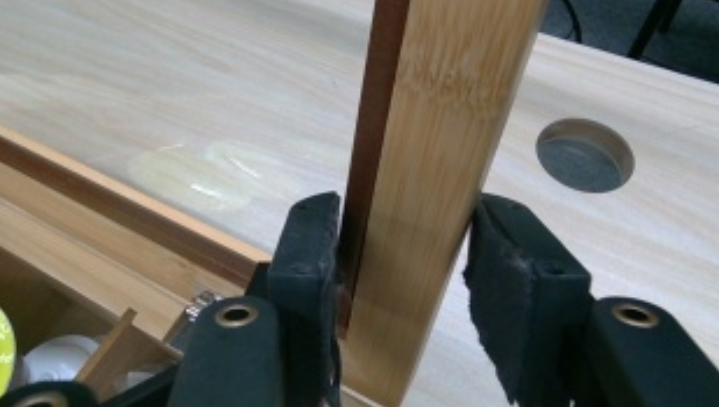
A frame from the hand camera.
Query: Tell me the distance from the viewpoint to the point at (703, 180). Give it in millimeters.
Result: 255 mm
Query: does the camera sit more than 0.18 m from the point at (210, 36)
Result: yes
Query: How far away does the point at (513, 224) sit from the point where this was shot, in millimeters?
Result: 82 mm
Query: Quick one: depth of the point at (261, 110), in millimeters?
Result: 289 mm
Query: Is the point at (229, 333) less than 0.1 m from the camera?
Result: yes
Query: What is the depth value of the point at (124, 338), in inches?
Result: 6 in
